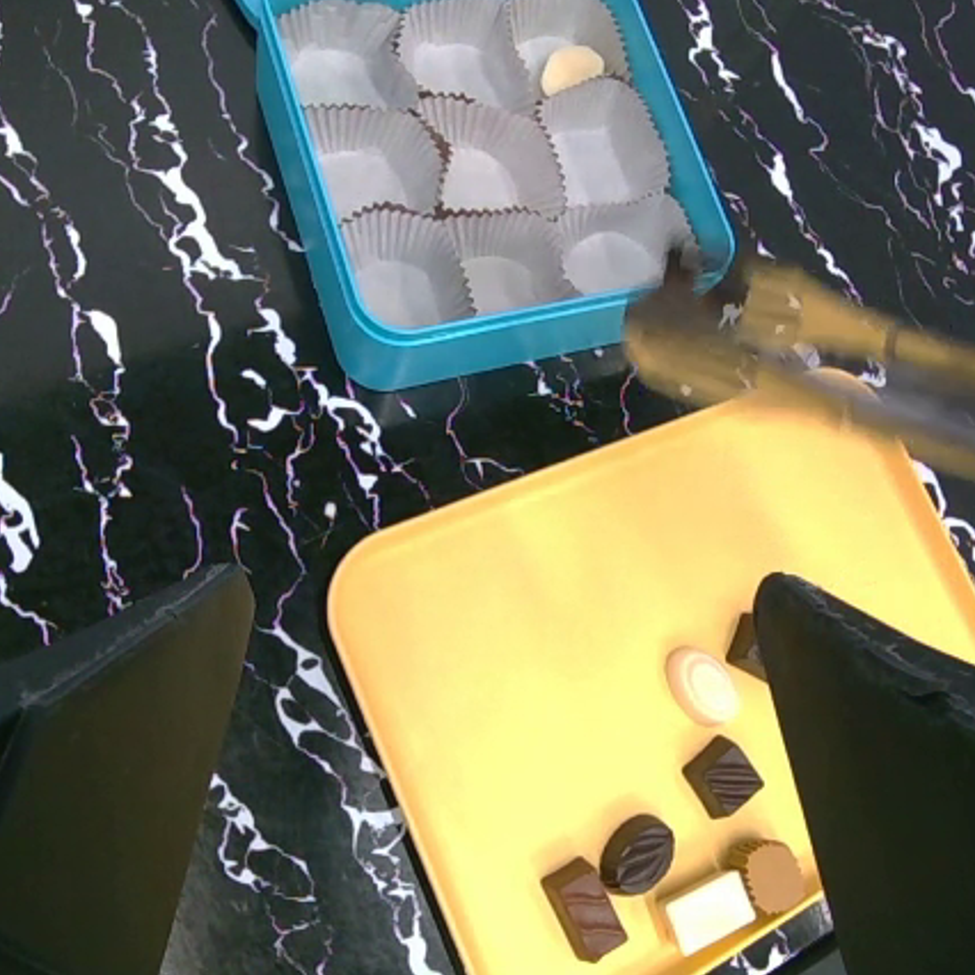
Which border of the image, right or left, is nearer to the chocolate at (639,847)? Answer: Right
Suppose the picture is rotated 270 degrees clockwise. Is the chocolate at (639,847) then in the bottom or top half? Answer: Top
